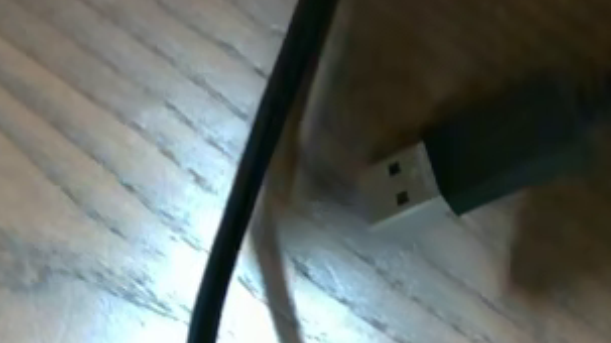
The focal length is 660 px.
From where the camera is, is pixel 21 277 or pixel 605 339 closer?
pixel 605 339

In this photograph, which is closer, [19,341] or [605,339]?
[605,339]

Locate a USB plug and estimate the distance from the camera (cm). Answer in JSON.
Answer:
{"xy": [420, 182], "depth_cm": 10.5}

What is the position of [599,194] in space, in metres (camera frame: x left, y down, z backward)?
(-0.047, 0.004, -0.106)

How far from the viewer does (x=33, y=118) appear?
0.399ft

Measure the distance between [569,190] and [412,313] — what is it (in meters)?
0.034

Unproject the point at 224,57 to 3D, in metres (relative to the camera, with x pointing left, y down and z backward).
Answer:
(0.014, -0.019, -0.112)

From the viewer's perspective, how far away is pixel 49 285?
132 mm

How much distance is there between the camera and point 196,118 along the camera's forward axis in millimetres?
116

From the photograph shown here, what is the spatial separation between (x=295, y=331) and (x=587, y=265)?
0.174 ft

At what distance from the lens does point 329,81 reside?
109 mm

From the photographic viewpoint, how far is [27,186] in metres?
0.126

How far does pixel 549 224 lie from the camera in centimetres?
10.9

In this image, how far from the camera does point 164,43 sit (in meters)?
0.113

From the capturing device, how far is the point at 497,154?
10.0 cm

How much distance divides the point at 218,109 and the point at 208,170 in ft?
0.037
